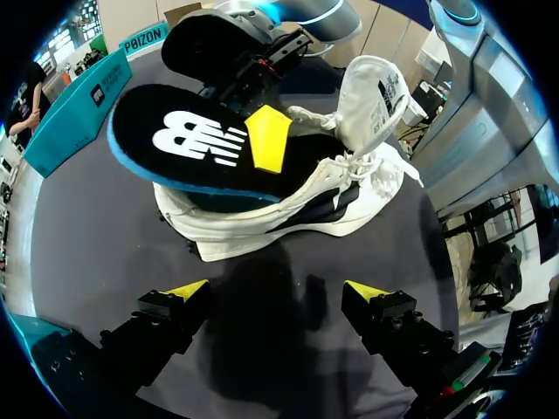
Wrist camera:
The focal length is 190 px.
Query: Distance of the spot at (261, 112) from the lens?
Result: 9.8 cm
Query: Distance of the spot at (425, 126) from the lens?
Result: 155.5 cm
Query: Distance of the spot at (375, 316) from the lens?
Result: 6.4 cm
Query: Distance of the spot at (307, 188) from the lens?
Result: 11.6 cm
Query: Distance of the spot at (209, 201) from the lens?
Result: 11.5 cm
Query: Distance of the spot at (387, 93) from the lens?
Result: 8.6 cm
